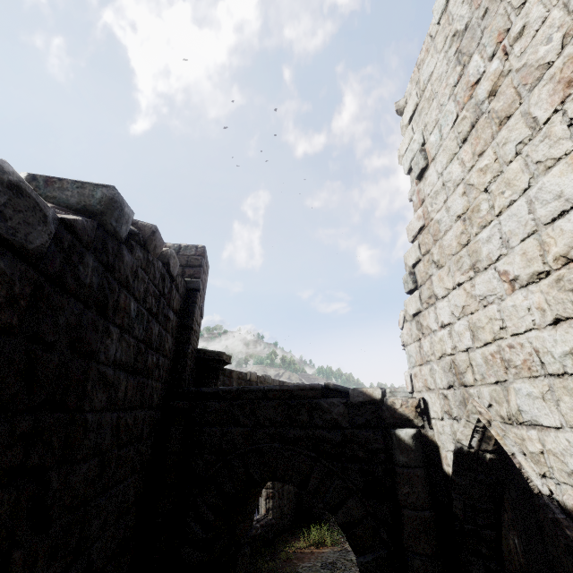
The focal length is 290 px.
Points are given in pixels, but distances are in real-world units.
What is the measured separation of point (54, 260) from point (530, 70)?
4550 millimetres

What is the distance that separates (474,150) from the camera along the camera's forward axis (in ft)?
11.5

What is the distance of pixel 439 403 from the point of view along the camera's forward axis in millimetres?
4355

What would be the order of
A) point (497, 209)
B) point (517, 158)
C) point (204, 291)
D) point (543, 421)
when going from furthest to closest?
point (204, 291) > point (497, 209) > point (517, 158) > point (543, 421)

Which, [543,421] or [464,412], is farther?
[464,412]

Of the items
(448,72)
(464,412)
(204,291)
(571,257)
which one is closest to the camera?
(571,257)

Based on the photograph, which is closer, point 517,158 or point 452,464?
point 517,158

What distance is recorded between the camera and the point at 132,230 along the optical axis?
3.95 m

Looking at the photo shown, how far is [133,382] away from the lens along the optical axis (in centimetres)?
421

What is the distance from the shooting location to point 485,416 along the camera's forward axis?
323cm

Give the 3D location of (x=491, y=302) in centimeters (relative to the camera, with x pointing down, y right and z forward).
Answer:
(18, 231, 322)

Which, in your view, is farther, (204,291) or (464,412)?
(204,291)

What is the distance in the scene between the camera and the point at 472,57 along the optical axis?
3527 millimetres

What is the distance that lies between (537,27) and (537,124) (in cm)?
89

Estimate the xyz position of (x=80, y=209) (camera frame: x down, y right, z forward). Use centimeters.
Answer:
(-78, -209, 291)

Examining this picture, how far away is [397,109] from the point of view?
5.65m

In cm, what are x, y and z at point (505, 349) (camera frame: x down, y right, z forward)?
(67, 231, 302)

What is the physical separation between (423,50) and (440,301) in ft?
13.8

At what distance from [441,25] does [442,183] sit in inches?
91.5

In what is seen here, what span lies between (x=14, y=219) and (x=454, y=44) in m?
5.36

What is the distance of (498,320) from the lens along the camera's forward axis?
312 cm

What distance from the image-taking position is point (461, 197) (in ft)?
12.3

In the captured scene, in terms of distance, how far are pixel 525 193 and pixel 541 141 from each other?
1.49 feet
